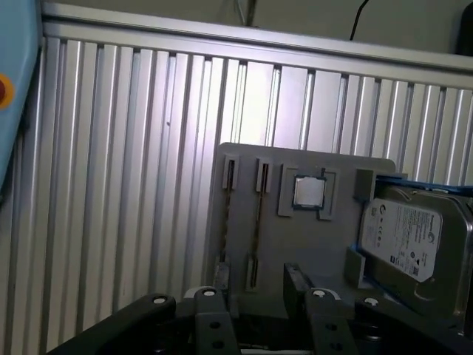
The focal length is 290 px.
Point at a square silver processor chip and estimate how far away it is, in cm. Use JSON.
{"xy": [309, 188], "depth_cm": 32.1}
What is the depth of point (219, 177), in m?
0.33
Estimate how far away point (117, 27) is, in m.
0.32
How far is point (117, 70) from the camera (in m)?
0.32
